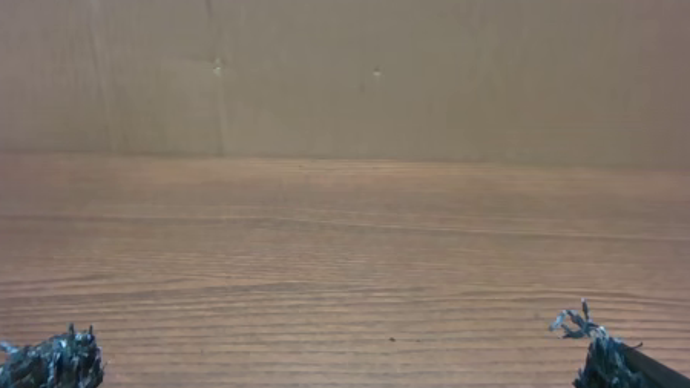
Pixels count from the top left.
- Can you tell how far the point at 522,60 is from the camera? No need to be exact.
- Close to 57 cm.
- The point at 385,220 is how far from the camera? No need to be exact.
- The depth is 50 cm.
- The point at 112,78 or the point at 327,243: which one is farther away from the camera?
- The farther one is the point at 112,78.
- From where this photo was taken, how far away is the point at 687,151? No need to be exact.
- Roughly 61 cm.
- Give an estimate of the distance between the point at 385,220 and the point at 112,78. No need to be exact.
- They're about 38 cm apart.
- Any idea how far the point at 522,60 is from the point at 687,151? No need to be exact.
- Roughly 25 cm in a straight line.
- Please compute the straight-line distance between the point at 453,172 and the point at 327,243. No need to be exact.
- They're about 22 cm apart.
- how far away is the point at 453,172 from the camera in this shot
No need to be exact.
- Depth: 60 cm.
